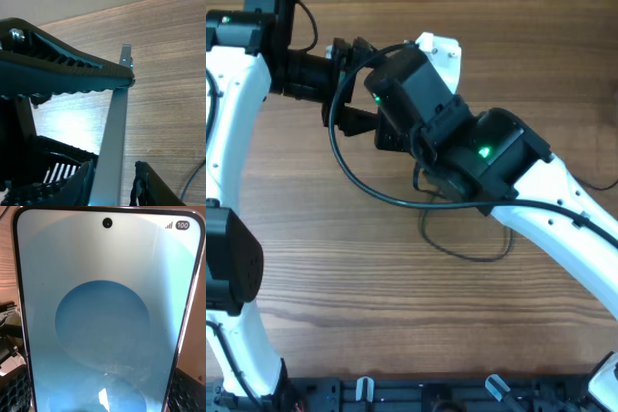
[INFO] gripper centering move for the phone at pixel (117,114): right 0 inches, then up 1 inch
[INFO] estimated depth of the phone at pixel (117,114): 4 inches
